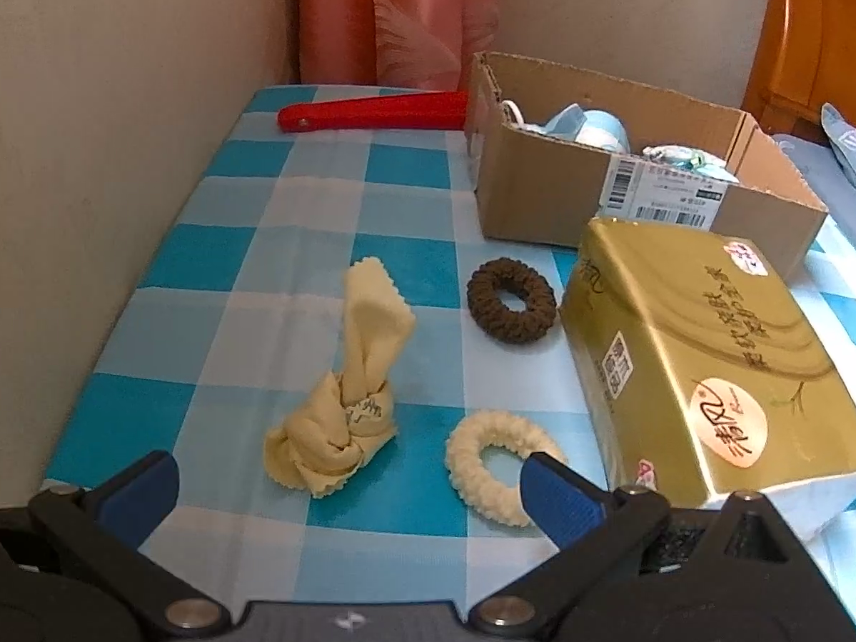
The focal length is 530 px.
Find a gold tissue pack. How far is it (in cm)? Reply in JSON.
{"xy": [706, 365], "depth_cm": 14.1}
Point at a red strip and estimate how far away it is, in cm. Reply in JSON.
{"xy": [378, 112], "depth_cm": 38.6}
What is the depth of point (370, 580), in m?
0.159
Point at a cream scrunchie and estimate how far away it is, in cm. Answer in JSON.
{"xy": [499, 465], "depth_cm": 18.8}
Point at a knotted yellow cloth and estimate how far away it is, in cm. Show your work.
Pixel: (338, 423)
Edge pixels: (303, 491), (399, 294)
Size in pixels = √((399 - 303)² + (491 - 294)²) = 219 px
True size ≈ 7.5 cm
Distance from the camera = focal length · true size / size in pixels = 530 · 7.5 / 219 = 18.2 cm
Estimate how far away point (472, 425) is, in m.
0.188
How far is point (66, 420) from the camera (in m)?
0.202
